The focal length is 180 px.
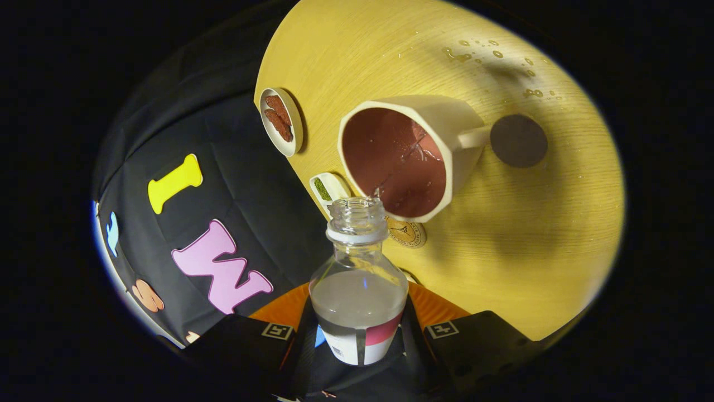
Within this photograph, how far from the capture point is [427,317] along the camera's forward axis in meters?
0.08

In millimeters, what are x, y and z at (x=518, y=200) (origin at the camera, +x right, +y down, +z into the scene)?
(169, -10, 143)

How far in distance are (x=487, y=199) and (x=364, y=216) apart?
16.8 centimetres

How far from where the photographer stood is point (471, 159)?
98 mm

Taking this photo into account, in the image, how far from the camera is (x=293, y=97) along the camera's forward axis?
299 mm

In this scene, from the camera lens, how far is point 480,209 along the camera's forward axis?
0.629ft

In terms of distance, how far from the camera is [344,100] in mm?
225

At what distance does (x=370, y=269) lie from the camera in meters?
0.10

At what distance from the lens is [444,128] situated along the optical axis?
0.07 meters

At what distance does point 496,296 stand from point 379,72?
0.47 m

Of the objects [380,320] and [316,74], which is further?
[316,74]

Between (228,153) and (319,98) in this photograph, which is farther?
(228,153)

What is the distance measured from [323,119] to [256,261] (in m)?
0.55

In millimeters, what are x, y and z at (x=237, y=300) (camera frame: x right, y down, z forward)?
(-457, 389, 470)

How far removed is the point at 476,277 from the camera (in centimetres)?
26.8

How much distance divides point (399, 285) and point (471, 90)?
7.57 inches

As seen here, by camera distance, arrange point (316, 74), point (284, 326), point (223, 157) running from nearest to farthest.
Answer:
point (284, 326) → point (316, 74) → point (223, 157)
